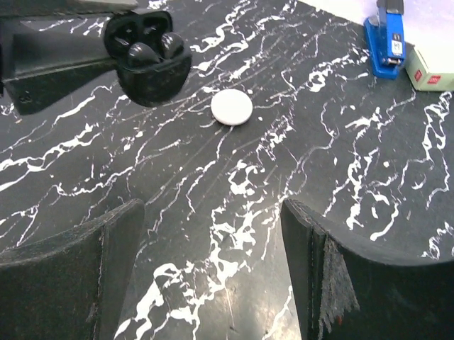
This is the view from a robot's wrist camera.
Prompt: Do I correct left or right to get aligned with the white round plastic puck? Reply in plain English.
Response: For alignment with the white round plastic puck, the direction of travel is right.

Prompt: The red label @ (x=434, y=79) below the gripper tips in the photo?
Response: No.

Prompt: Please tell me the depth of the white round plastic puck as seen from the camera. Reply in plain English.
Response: In this image, the depth of the white round plastic puck is roughly 33.3 cm.

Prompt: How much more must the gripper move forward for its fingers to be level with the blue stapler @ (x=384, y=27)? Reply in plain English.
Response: The forward distance from the fingertips along the gripper's pointing direction to the blue stapler @ (x=384, y=27) is 33.3 cm.

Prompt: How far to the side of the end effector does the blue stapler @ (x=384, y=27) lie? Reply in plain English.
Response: I need to move sideways to line up with the blue stapler @ (x=384, y=27), and the move is 24.2 cm to the right.

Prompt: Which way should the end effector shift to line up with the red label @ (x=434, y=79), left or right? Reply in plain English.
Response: To center on the red label @ (x=434, y=79), the arm must translate right.

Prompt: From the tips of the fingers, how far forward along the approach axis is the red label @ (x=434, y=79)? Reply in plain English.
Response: Only counting the approach direction, the red label @ (x=434, y=79) is forward of the fingertip plane by 24.3 cm.

